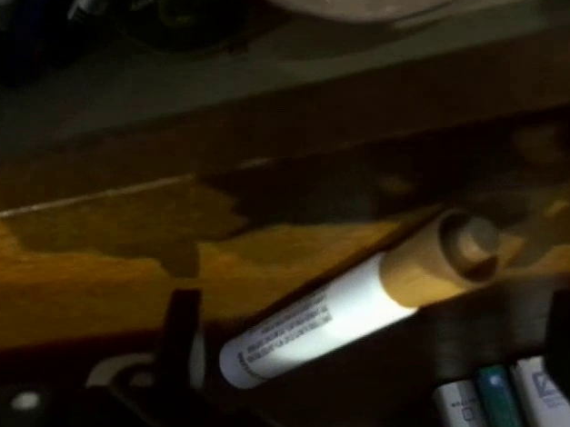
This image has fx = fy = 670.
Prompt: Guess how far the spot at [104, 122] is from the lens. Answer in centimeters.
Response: About 24.6 centimeters from the camera.

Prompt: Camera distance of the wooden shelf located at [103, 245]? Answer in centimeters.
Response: Close to 15.2 centimeters.

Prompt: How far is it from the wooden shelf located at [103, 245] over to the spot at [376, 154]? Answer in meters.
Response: ~0.068 meters

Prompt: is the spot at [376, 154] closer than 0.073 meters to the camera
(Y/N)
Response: N

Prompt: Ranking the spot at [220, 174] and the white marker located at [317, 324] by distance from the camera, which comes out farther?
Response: The white marker located at [317, 324] is the farther one.

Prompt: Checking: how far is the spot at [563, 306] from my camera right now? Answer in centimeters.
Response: 15.9 centimeters, roughly.

